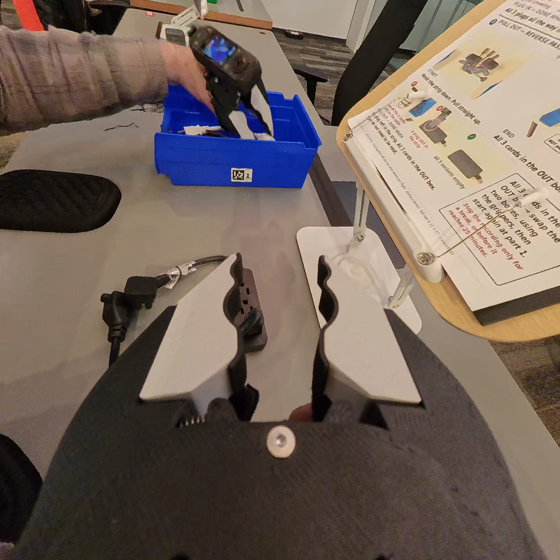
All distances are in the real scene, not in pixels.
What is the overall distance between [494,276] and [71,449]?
0.246m

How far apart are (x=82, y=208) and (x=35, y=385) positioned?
260 mm

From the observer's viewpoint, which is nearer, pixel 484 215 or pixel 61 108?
pixel 484 215

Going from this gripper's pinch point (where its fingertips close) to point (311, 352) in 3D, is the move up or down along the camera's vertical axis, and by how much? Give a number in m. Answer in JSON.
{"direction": "down", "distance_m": 0.113}

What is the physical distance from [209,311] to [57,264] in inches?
14.94

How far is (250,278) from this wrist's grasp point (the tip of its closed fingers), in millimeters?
194

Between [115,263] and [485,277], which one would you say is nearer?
[485,277]

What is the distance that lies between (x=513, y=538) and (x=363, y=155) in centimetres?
29.6

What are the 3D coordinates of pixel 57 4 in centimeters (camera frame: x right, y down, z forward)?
(-128.0, -158.3, 134.8)

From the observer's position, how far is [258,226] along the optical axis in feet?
1.424

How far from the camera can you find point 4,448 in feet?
0.706

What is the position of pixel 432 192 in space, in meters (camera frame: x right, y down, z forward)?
(0.146, -0.084, 0.225)

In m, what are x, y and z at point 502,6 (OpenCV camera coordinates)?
(0.233, -0.286, 0.245)

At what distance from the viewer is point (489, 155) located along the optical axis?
0.685ft

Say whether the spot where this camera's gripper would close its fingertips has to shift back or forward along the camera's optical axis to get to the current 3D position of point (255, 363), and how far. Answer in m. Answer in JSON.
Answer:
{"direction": "forward", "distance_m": 0.148}

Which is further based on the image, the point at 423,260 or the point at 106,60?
the point at 106,60

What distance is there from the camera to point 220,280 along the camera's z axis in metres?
0.107

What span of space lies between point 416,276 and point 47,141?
701 mm

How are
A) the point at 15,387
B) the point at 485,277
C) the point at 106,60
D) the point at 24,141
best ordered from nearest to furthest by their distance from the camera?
1. the point at 485,277
2. the point at 15,387
3. the point at 106,60
4. the point at 24,141

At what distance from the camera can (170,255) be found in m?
0.370

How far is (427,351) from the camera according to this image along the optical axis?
0.075 meters

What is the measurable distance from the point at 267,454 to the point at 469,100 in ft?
1.128

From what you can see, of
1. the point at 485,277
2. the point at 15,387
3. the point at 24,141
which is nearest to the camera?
the point at 485,277

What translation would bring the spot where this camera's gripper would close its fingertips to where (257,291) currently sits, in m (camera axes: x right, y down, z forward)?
(-0.034, 0.032, 0.206)

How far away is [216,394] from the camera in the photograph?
68mm

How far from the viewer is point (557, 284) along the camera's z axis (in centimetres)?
15.9

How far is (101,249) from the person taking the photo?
35.7 centimetres
